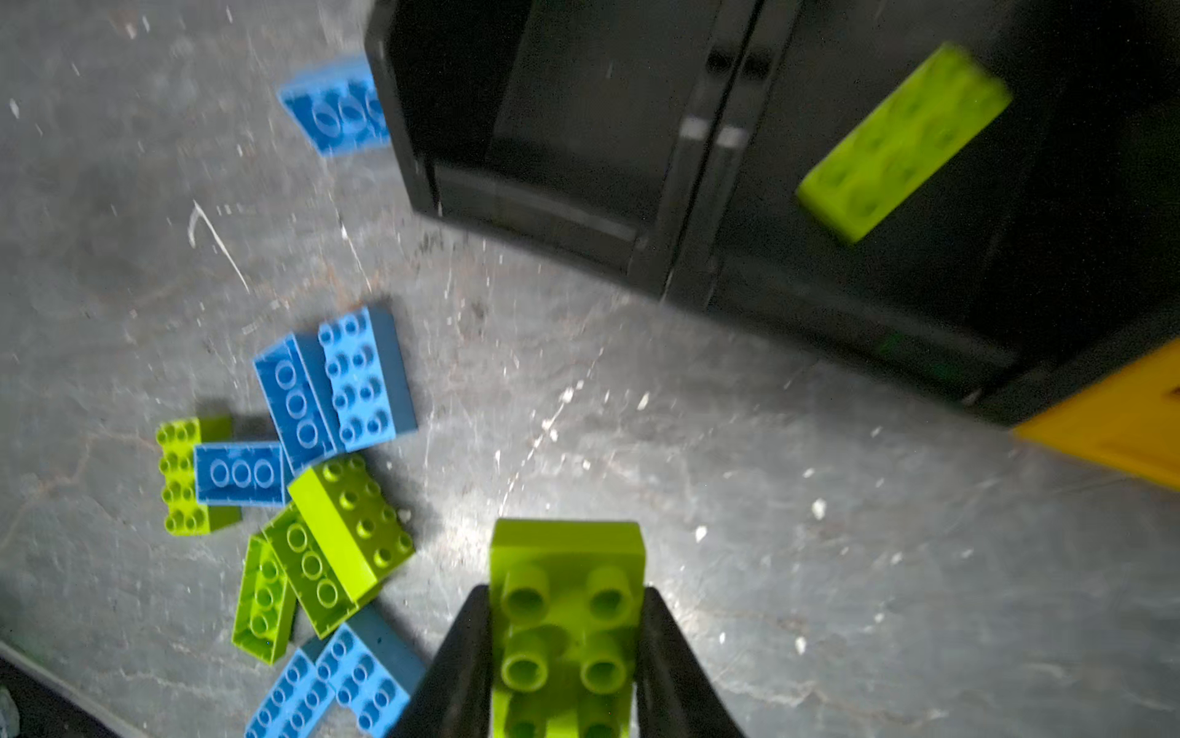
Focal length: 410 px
Quick check: width of the green brick at (948, 98)?
A) 19 millimetres
B) 31 millimetres
C) 52 millimetres
B) 31 millimetres

which is nearer, the small green lego at (326, 601) or the green brick at (948, 98)
A) the small green lego
B) the green brick
B) the green brick

